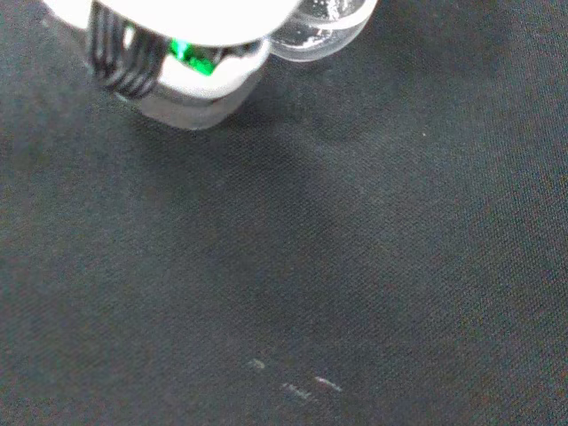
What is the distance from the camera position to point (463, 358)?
11.8 centimetres

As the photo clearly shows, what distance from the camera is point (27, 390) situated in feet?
0.348

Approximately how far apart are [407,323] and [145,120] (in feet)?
0.250

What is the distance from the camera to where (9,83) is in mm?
128

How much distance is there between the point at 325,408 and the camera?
0.366 feet

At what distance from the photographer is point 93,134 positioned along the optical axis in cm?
12.6

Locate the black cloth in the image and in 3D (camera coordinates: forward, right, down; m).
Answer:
(356, 267), at (0.122, 0.016, 0.012)

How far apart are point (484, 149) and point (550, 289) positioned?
0.122ft

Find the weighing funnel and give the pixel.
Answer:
(321,25)

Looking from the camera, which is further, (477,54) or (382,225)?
(477,54)

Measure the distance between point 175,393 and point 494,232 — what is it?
81 millimetres

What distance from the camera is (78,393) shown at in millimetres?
107

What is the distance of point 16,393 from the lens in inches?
4.17

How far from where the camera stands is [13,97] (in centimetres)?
12.7

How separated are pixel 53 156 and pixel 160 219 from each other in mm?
28

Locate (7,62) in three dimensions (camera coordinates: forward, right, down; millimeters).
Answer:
(130, -66, -36)

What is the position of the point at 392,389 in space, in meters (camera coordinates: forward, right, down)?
(0.114, 0.022, 0.037)

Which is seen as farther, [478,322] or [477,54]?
[477,54]
